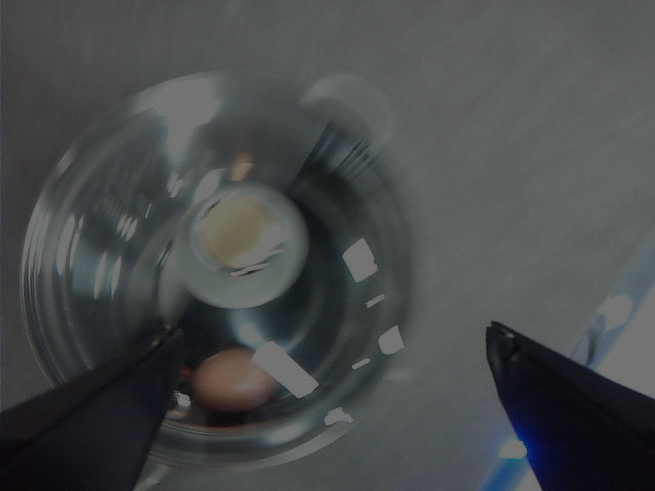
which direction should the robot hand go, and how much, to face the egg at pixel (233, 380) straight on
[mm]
Needs 70 millimetres to the left and 128 millimetres down to point at the egg at pixel (233, 380).
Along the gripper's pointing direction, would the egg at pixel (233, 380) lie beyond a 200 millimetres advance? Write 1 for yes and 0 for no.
0
